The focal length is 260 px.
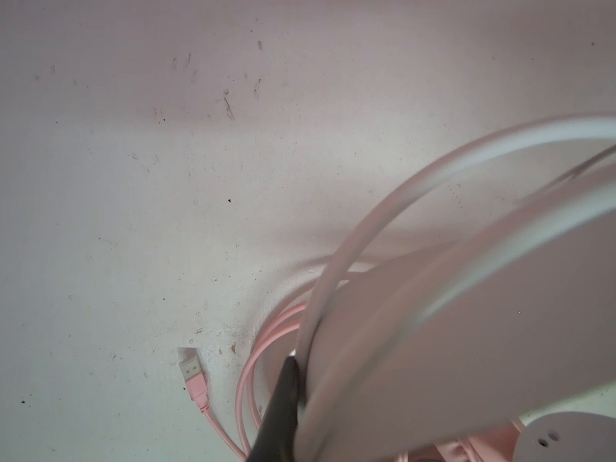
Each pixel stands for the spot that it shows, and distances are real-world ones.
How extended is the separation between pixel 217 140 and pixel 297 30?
0.104 meters

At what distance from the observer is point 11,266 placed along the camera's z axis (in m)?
0.218

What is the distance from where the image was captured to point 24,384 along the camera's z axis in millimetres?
233

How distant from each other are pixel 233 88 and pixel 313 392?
0.701 feet

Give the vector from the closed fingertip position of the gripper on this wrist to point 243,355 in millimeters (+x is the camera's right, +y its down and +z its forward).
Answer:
(-58, 58, 146)

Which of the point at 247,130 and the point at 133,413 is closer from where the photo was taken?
the point at 247,130

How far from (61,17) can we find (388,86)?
0.264 m

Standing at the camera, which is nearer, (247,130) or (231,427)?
(247,130)

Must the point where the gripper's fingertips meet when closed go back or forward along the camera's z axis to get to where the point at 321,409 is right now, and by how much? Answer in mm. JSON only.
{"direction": "back", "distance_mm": 28}

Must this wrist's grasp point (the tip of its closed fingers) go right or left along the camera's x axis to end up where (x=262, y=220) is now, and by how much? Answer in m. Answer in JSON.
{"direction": "left", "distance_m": 0.037}

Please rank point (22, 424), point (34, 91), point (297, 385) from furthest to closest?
1. point (22, 424)
2. point (34, 91)
3. point (297, 385)

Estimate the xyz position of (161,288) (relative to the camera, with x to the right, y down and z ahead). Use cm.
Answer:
(-13.0, 4.7, 22.8)

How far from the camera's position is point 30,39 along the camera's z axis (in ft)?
0.643

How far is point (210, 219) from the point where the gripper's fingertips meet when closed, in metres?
0.163

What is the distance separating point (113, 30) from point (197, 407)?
31.1 centimetres

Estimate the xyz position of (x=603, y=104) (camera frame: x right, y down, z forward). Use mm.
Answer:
(258, -104, 229)

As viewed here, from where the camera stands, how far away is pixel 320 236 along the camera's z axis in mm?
230

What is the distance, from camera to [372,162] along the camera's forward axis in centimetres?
22.4

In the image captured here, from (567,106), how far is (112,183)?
0.396m

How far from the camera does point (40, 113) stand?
8.00 inches

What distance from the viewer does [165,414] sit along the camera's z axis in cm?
24.4

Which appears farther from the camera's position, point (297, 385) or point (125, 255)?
point (125, 255)

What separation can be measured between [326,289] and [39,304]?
280 millimetres

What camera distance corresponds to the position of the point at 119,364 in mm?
235

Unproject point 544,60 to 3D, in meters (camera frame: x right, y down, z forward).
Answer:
(0.201, -0.135, 0.221)

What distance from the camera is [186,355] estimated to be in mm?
238

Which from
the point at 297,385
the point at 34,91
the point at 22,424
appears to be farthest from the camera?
the point at 22,424
